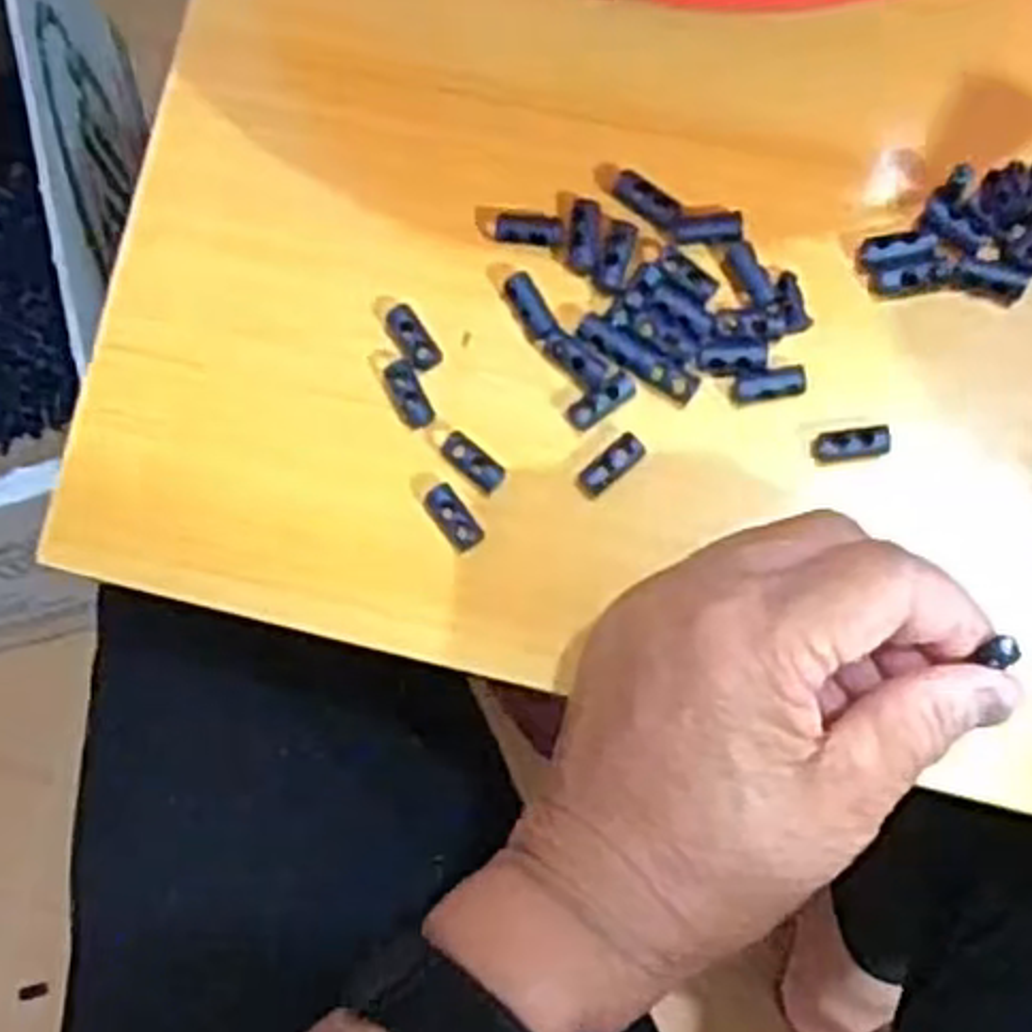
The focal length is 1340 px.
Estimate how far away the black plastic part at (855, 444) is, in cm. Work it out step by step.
Endpoints: (810, 449), (891, 440)
Physical span ≈ 2.2 cm
Apparent span = √((891 - 810)² + (449 - 440)²) = 81 px
Depth = focal length × physical span / apparent span = 1340 × 2.2 / 81 = 36.4 cm
